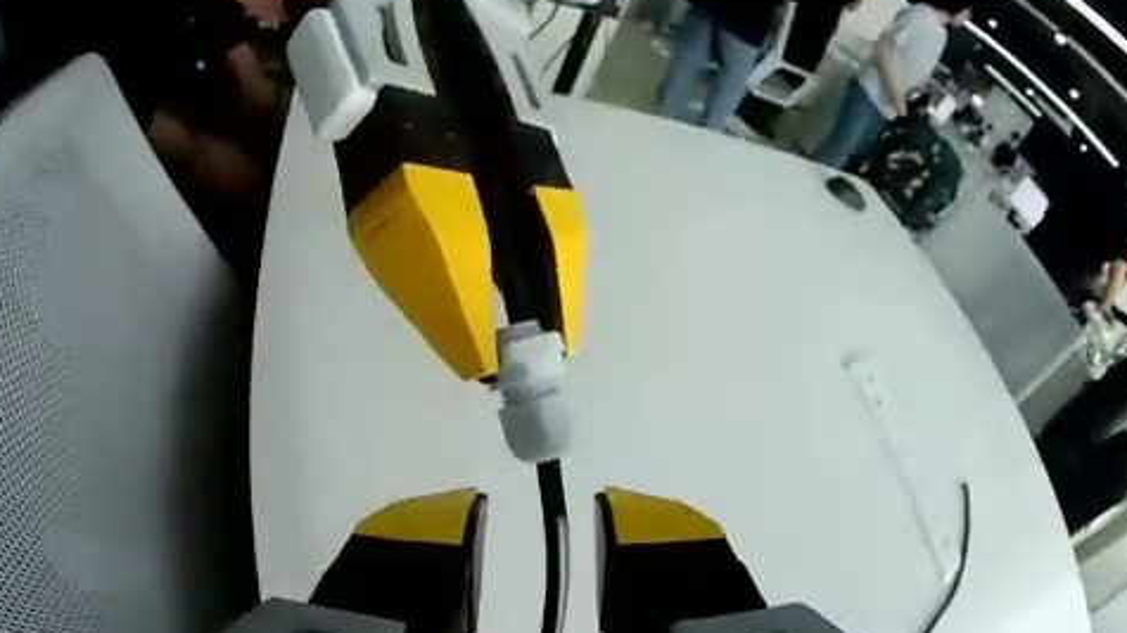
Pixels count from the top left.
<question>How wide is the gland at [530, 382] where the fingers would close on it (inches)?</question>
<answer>0.6 inches.</answer>
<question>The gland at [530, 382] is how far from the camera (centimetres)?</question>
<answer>10.7 centimetres.</answer>
